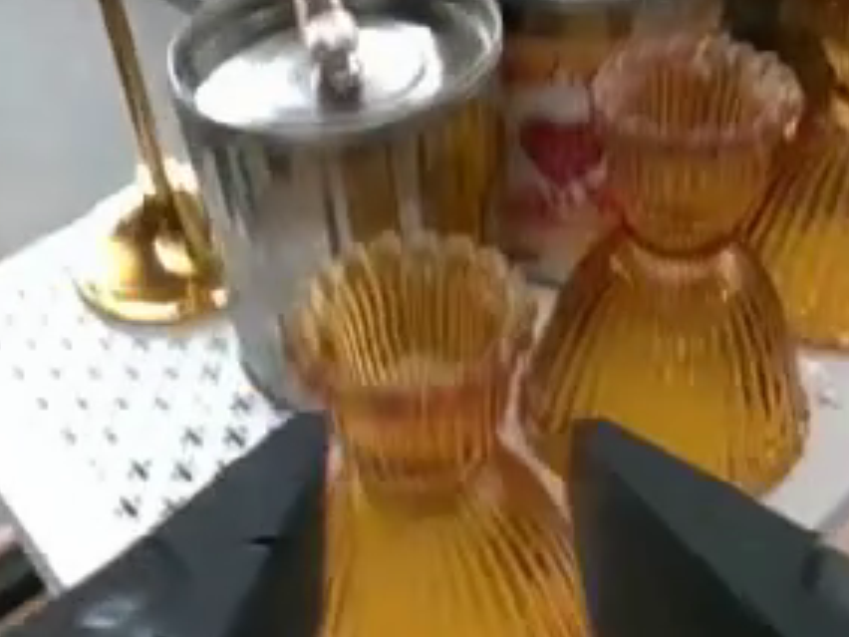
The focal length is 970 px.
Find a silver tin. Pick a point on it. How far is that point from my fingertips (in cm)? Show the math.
Where the fingertips would meet: pixel (455, 478), depth ~ 11.0 cm
Silver tin: pixel (336, 61), depth ~ 21.5 cm
Ahead = object depth - fingertip depth = 21.5 - 11.0 = 10.5 cm
Right of the fingertips ~ -1.7 cm
Down from the fingertips ~ -7.4 cm
Straight-line distance = sqrt(ahead**2 + right**2 + down**2) = sqrt(10.5**2 + (-1.7)**2 + (-7.4)**2) = 13.0 cm
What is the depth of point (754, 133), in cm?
17.4
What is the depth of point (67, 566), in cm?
23.0
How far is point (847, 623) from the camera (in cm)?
6.2
